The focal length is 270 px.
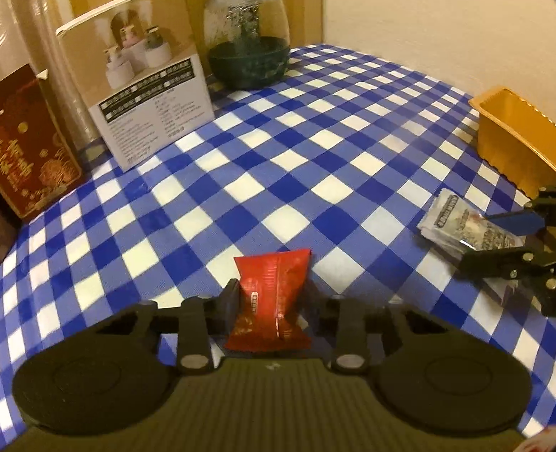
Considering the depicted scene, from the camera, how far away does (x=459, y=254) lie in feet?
0.47

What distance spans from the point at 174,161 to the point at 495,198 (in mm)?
348

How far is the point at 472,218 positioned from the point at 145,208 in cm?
27.3

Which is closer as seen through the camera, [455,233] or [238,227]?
[455,233]

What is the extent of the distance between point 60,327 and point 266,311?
0.18 meters

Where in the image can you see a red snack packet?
(272,298)

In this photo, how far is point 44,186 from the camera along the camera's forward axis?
0.22 metres

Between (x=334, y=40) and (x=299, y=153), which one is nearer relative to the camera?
(x=299, y=153)

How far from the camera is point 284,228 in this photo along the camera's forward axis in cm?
20.6

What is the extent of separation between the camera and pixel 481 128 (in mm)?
224

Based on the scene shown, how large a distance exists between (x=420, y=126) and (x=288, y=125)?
0.562 ft

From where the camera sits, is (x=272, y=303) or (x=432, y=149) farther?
(x=432, y=149)

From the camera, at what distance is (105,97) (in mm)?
201

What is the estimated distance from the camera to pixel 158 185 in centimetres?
24.7

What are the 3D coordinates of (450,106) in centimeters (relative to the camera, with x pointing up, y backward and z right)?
(18.9, -33.0, 27.9)

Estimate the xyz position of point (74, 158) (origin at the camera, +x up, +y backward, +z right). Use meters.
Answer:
(0.077, -0.235, -0.236)

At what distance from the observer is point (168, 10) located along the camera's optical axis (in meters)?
0.18

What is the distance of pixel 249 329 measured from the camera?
0.451ft
